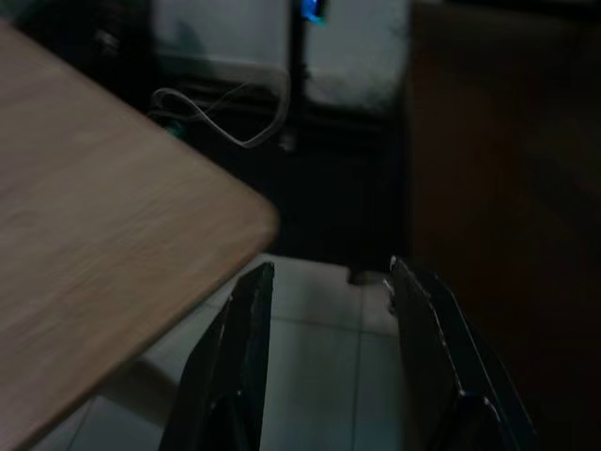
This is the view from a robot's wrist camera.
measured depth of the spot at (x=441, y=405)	7.1 centimetres
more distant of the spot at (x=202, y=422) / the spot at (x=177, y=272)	the spot at (x=177, y=272)
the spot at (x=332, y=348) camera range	84.1 centimetres
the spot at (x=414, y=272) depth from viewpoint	9.7 centimetres
